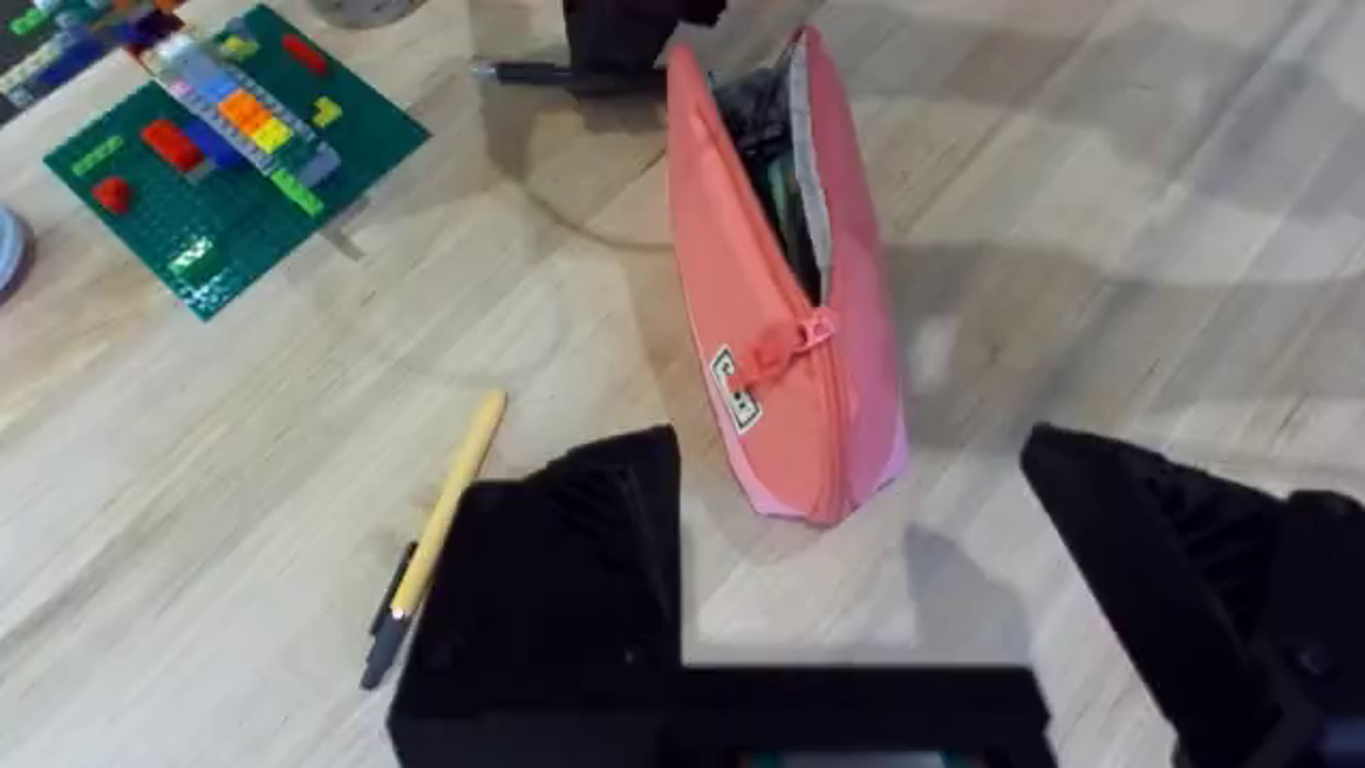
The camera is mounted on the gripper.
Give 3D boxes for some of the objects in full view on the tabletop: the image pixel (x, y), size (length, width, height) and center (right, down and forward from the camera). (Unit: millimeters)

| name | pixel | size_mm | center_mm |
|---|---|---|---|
| pink pencil case | [803, 412] | [227, 87, 94] | [44, -52, 358] |

